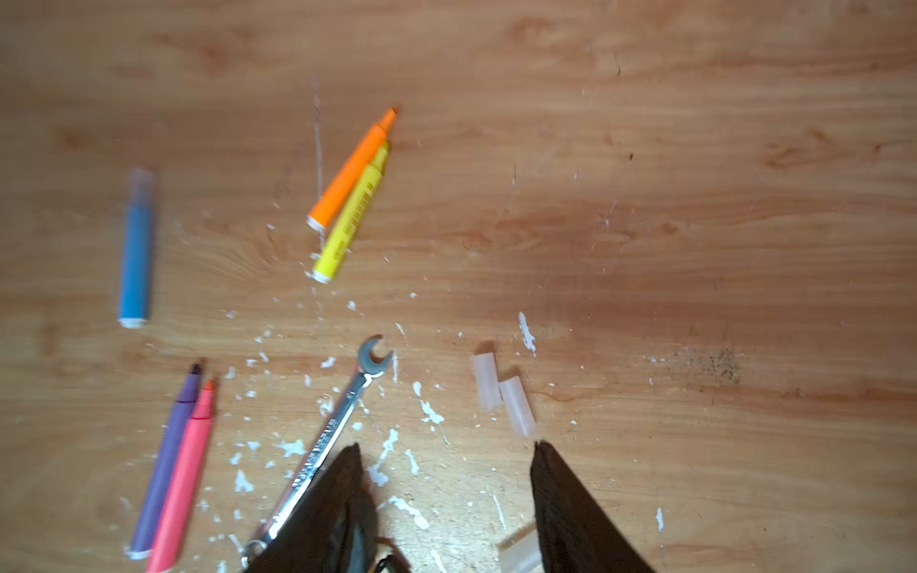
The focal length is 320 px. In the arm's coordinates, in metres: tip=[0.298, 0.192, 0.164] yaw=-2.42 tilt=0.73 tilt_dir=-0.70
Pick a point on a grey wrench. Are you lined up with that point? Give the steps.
Grey wrench: at (370, 368)
Going straight down, the gripper lands at: (471, 403)
Offset right in the image ~ -0.075 m
Offset up in the image ~ 0.024 m
Image right, in the arm's axes = (cos(yaw), sin(yaw)) = (cos(-2.42), sin(-2.42)) = (-0.751, -0.661)
Image up, in the arm's axes = (-sin(yaw), cos(yaw)) = (0.661, -0.751)
Move = offset right * image right + offset up * image up = -0.075 * (-0.751, -0.661) + 0.024 * (0.661, -0.751) = (0.072, 0.032) m
Goal = tip + move = (0.298, 0.192) + (0.072, 0.032) = (0.370, 0.224) m
Length of the move = sqrt(0.072**2 + 0.032**2) = 0.079 m
Lined up (within 0.02 m)? 0.079 >= 0.02, so no
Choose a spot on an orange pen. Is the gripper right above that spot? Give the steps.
Orange pen: at (326, 209)
Going straight down, the gripper lands at: (471, 403)
Offset right in the image ~ -0.115 m
Offset up in the image ~ 0.142 m
Image right, in the arm's axes = (cos(yaw), sin(yaw)) = (cos(-2.42), sin(-2.42)) = (-0.751, -0.661)
Image up, in the arm's axes = (-sin(yaw), cos(yaw)) = (0.661, -0.751)
Move = offset right * image right + offset up * image up = -0.115 * (-0.751, -0.661) + 0.142 * (0.661, -0.751) = (0.180, -0.031) m
Goal = tip + move = (0.298, 0.192) + (0.180, -0.031) = (0.478, 0.161) m
Length of the move = sqrt(0.180**2 + (-0.031)**2) = 0.183 m
Lined up (within 0.02 m)? 0.183 >= 0.02, so no
